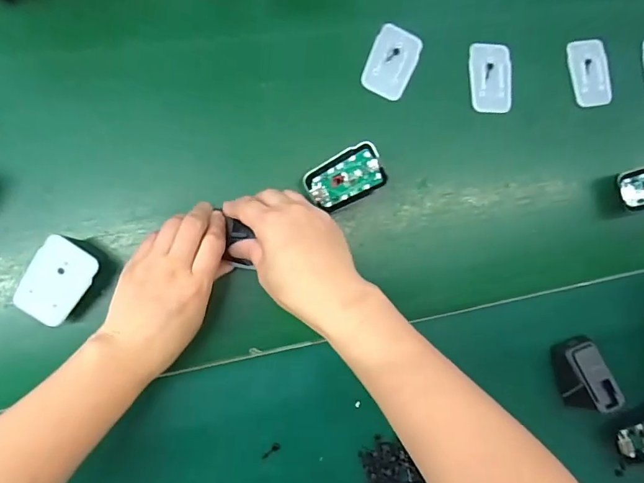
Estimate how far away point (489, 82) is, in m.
0.446
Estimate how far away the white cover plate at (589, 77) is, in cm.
47.1
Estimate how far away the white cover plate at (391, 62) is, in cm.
43.4
